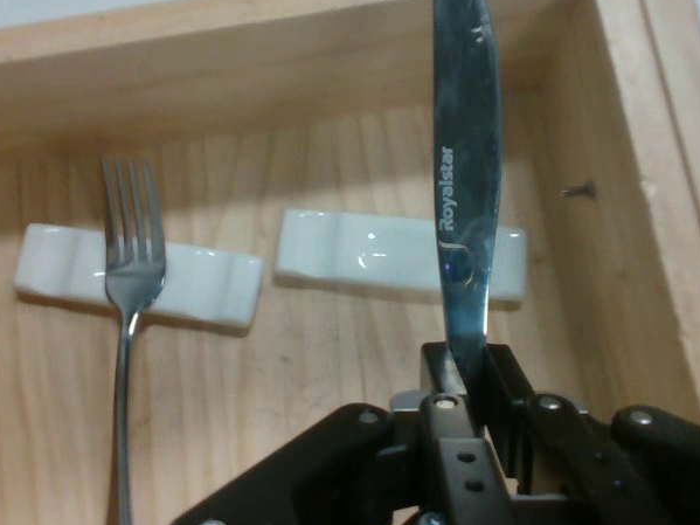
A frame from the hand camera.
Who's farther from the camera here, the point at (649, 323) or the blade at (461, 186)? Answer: point at (649, 323)
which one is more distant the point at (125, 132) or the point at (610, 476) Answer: point at (125, 132)
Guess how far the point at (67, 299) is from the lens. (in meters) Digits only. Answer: 0.316
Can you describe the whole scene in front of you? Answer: My black gripper is holding a metal table knife marked "Royalstar" over a light wooden box. Inside the box are two glossy white rests, and a metal fork lies across the left one. A small screw or nail sticks out of the box's right wall.
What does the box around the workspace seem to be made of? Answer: Light-coloured wood
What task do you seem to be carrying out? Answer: Handling or placing cutlery
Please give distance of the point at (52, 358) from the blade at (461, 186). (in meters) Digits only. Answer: 0.224
